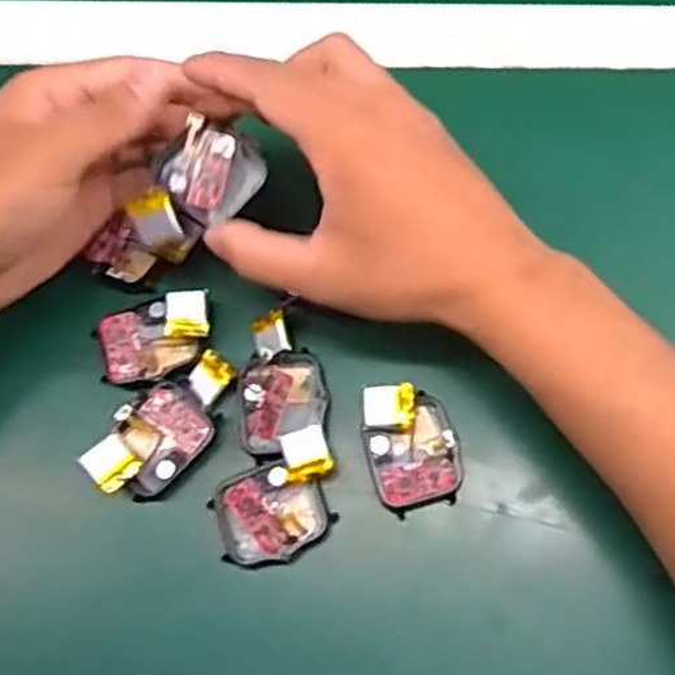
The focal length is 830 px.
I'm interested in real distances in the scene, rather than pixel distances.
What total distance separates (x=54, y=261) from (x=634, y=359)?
0.247m

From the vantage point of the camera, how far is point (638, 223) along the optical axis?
15.59 inches

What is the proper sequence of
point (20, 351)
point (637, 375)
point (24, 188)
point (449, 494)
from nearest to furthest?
point (637, 375), point (24, 188), point (449, 494), point (20, 351)

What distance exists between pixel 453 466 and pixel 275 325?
10.0cm

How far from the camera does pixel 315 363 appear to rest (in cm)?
37.3

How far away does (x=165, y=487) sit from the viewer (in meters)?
0.365

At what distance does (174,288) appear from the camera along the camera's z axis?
1.273 feet

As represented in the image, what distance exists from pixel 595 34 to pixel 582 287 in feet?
0.630

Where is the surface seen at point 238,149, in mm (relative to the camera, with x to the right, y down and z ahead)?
(-41, -80, 348)

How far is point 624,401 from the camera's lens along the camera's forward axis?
0.950 feet

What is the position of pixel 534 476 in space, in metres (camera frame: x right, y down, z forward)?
(0.087, 0.061, 0.364)

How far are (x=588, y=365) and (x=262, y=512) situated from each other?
15.1cm

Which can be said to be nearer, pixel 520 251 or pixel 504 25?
pixel 520 251

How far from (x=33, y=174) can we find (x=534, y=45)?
0.262 metres

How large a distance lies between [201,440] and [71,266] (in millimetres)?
101

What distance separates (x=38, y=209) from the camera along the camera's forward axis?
329mm

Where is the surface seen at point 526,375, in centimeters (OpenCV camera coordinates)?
(6.9, 1.4, 30.0)

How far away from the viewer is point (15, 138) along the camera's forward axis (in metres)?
0.319

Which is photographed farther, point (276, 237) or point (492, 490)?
point (492, 490)

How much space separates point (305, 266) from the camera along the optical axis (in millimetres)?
312

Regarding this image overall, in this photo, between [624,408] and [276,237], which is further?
[276,237]

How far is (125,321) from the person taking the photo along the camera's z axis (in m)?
0.384

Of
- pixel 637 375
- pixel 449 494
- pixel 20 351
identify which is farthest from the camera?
pixel 20 351
